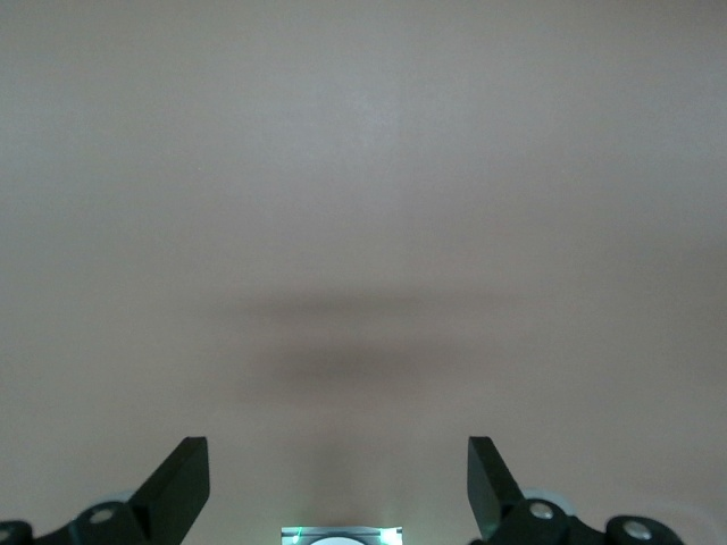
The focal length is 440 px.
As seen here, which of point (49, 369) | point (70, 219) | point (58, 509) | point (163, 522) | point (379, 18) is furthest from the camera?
point (58, 509)

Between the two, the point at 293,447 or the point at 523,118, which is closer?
the point at 523,118

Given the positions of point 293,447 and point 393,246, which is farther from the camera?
point 293,447

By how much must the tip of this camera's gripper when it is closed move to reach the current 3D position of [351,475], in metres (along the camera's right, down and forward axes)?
(-0.013, 0.243, 0.513)

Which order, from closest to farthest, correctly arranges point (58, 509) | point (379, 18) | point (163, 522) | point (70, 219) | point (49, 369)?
point (163, 522)
point (379, 18)
point (70, 219)
point (49, 369)
point (58, 509)

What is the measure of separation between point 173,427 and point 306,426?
0.660ft

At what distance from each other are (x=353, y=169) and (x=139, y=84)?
0.979 ft

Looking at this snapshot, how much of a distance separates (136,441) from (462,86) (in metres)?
0.694

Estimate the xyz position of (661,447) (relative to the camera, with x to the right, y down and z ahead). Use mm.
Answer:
(453, 262, 670)

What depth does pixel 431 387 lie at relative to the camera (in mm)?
649

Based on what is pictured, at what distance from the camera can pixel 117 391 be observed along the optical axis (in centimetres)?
65.0

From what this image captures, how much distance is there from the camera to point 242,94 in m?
0.569

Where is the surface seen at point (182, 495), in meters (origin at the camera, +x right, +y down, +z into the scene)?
(-0.054, 0.064, 0.128)

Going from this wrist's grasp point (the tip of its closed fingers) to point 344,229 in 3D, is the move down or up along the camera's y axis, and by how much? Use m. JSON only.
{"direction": "up", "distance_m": 0.127}

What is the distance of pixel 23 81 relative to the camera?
1.854 feet

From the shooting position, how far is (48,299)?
622 millimetres

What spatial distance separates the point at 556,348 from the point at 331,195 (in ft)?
1.277

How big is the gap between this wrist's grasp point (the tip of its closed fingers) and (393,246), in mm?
459

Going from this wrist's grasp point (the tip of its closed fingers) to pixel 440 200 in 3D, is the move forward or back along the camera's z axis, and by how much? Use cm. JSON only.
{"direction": "forward", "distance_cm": 43.2}

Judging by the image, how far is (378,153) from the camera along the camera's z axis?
0.584m

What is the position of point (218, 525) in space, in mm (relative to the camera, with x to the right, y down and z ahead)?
(-236, 395, 696)

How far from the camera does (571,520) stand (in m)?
0.102

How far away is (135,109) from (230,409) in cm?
43.7

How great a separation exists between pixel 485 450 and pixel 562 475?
65.7 cm

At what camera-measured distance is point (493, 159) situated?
586 millimetres

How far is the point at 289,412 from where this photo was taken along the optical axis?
0.657 m

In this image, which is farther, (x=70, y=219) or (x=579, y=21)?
(x=70, y=219)
